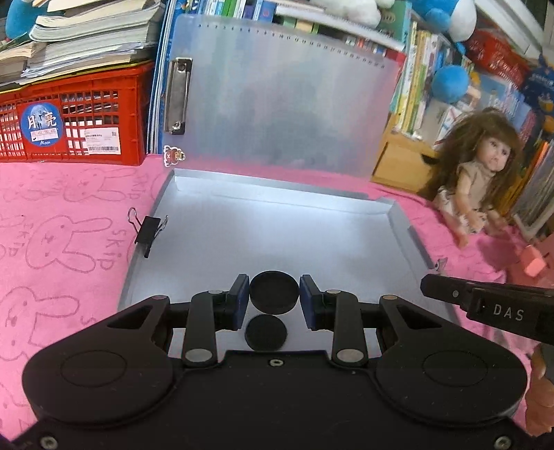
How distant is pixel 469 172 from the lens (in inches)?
13.96

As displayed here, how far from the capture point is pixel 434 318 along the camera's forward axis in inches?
2.78

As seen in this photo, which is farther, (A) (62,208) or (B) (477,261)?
(B) (477,261)

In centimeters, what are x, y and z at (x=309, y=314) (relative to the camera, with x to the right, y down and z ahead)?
(1.4, 4.1, 10.3)

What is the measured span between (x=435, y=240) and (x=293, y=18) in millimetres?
393

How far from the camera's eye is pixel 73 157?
305mm

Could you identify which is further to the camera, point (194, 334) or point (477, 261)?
point (477, 261)

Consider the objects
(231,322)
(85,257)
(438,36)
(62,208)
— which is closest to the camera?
(231,322)

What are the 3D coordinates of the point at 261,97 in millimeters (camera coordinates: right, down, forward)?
(-19, -162, 319)

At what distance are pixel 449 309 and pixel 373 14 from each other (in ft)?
1.379

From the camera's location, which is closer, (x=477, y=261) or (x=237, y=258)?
(x=237, y=258)

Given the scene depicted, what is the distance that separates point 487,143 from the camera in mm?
326

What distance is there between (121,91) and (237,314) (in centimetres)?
32.0

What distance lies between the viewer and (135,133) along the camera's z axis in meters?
0.305

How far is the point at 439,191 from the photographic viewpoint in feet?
1.327

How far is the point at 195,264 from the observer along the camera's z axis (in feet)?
0.748

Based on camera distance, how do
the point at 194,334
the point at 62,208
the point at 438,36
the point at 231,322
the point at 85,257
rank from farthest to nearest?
the point at 438,36, the point at 62,208, the point at 85,257, the point at 231,322, the point at 194,334

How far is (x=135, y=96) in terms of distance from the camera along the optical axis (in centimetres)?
27.0

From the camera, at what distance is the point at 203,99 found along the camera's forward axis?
29.8cm

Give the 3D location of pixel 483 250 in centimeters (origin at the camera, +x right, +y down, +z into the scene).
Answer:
(38.3, 6.0, 36.1)

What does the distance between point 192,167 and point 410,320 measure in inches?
12.71

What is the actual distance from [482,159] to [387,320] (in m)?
0.447
